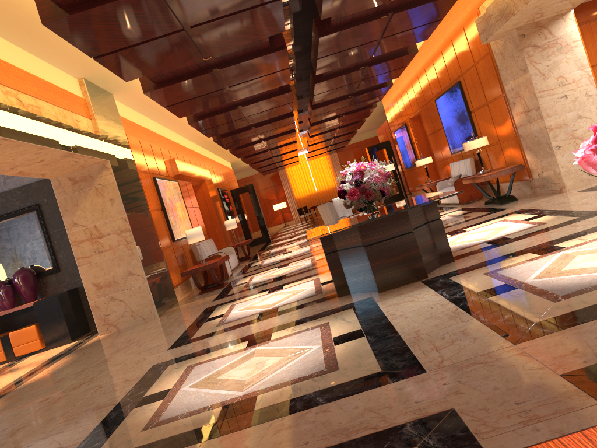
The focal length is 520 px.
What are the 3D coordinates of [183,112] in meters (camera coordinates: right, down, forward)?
(-2.05, -1.62, 9.22)

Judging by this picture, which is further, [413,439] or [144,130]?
[144,130]

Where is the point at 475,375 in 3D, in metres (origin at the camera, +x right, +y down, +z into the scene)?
(0.90, 0.87, 2.62)

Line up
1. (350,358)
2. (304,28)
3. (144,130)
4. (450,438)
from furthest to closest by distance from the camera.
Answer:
1. (144,130)
2. (304,28)
3. (350,358)
4. (450,438)

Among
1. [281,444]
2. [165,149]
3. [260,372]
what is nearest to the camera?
[281,444]

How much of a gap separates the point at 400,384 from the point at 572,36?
7522 mm

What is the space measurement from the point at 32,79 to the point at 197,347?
429 cm

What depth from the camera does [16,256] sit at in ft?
31.6

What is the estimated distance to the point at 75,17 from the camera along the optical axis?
15.1 feet

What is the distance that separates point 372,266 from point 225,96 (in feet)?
16.4

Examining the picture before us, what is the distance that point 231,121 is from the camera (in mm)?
11420

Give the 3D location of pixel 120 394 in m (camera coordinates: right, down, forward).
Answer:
(-1.52, 1.64, 4.43)

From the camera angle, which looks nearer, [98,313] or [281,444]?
[281,444]

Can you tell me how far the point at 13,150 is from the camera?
20.3 feet

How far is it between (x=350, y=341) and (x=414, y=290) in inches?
47.6

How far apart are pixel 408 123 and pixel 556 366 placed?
14697 mm

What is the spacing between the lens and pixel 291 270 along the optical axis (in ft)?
30.7

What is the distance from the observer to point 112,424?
145 inches

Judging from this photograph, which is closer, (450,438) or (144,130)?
(450,438)

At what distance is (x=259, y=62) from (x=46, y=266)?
18.3ft

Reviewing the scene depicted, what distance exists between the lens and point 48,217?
9640 millimetres

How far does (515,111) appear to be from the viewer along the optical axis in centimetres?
908

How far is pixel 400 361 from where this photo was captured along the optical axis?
3.15m
